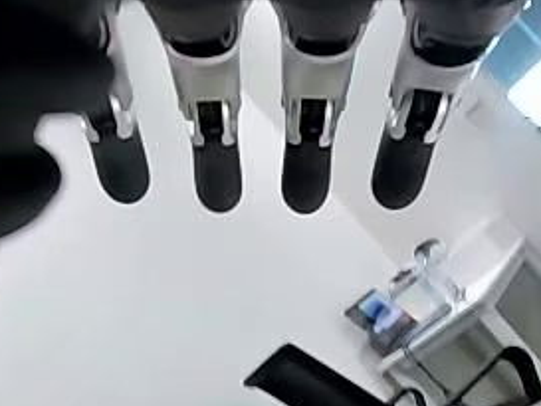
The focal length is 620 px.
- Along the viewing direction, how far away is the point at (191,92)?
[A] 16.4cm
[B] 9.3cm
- [A] 16.4cm
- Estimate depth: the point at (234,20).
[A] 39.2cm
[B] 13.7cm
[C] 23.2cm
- [B] 13.7cm
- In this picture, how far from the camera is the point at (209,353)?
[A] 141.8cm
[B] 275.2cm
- [A] 141.8cm
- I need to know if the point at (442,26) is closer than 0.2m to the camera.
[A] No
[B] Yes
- [B] Yes
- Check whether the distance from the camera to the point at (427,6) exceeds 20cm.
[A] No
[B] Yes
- [A] No
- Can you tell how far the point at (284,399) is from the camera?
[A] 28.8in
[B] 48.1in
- [B] 48.1in
